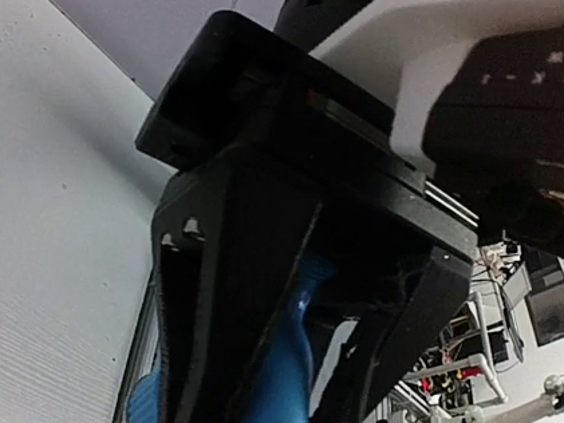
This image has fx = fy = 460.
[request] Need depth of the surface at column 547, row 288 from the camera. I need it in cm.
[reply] 471.9 cm
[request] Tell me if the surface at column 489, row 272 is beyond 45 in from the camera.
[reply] yep
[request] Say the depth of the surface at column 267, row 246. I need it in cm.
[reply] 8.7 cm
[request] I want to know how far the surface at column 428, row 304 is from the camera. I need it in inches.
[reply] 4.1 in
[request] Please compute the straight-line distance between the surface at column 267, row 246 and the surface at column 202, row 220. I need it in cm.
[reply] 1.6 cm
